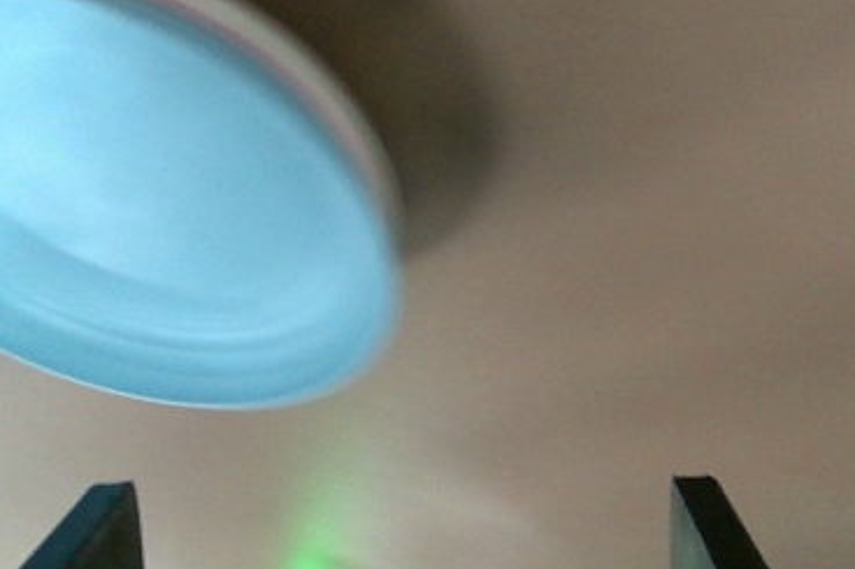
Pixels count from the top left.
Wrist camera up/down from the tool axis toward the blue plate at pixel (x=68, y=182) = up
the blue plate at pixel (x=68, y=182) L-R distance from jaws (centimetres) = left by 12
TCP approach offset of the blue plate at pixel (x=68, y=182) (centimetres) = 14
